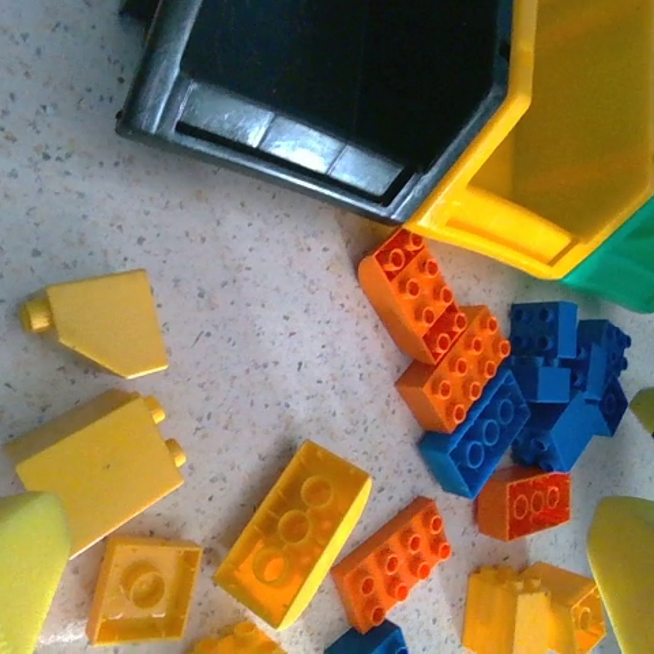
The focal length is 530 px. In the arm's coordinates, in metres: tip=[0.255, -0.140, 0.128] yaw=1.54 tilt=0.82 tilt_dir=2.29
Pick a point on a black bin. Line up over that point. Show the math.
Black bin: at (331, 83)
Where the gripper would land: (153, 449)
Error right in the image ~ 0.088 m
Error up in the image ~ 0.153 m
Image right, in the arm's axes = (cos(yaw), sin(yaw)) = (cos(1.54), sin(1.54)) = (0.031, 1.000)
Image up, in the arm's axes = (-sin(yaw), cos(yaw)) = (-1.000, 0.031)
Move = error right * image right + error up * image up = 0.088 * (0.031, 1.000) + 0.153 * (-1.000, 0.031) = (-0.150, 0.093) m
Target = tip + move = (0.255, -0.140) + (-0.150, 0.093) = (0.105, -0.047) m
Distance to move = sqrt((-0.150)**2 + 0.093**2) = 0.176 m
Lined up before moving (within 0.02 m)? 0.176 >= 0.02, so no
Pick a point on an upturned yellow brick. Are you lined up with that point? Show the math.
Upturned yellow brick: at (293, 532)
Where the gripper would land: (153, 449)
Error right in the image ~ 0.059 m
Error up in the image ~ -0.039 m
Image right, in the arm's axes = (cos(yaw), sin(yaw)) = (cos(1.54), sin(1.54)) = (0.031, 1.000)
Image up, in the arm's axes = (-sin(yaw), cos(yaw)) = (-1.000, 0.031)
Move = error right * image right + error up * image up = 0.059 * (0.031, 1.000) + (-0.039) * (-1.000, 0.031) = (0.041, 0.058) m
Target = tip + move = (0.255, -0.140) + (0.041, 0.058) = (0.296, -0.082) m
Distance to move = sqrt(0.041**2 + 0.058**2) = 0.071 m
Lined up (within 0.02 m)? 0.071 >= 0.02, so no
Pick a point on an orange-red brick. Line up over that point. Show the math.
Orange-red brick: at (393, 563)
Where the gripper would land: (153, 449)
Error right in the image ~ 0.121 m
Error up in the image ~ -0.068 m
Image right, in the arm's axes = (cos(yaw), sin(yaw)) = (cos(1.54), sin(1.54)) = (0.031, 1.000)
Image up, in the arm's axes = (-sin(yaw), cos(yaw)) = (-1.000, 0.031)
Move = error right * image right + error up * image up = 0.121 * (0.031, 1.000) + (-0.068) * (-1.000, 0.031) = (0.072, 0.119) m
Target = tip + move = (0.255, -0.140) + (0.072, 0.119) = (0.327, -0.021) m
Distance to move = sqrt(0.072**2 + 0.119**2) = 0.139 m
Lined up before moving (within 0.02 m)? 0.139 >= 0.02, so no
